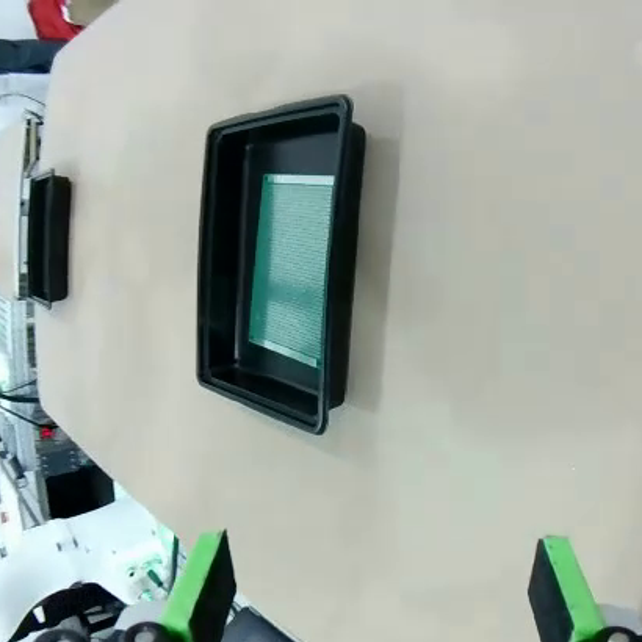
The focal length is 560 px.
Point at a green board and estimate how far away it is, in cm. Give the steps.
Position in the image: (296, 202)
Endpoints: (284, 354), (296, 176)
Apparent size = sqrt((296 - 284)**2 + (354 - 176)**2) = 178 px
Physical size ~ 11.9 cm
Distance from the camera = focal length * physical size / apparent size = 560 * 11.9 / 178 = 37.4 cm
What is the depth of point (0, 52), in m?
2.014
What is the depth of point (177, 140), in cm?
44.0
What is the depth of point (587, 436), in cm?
24.4
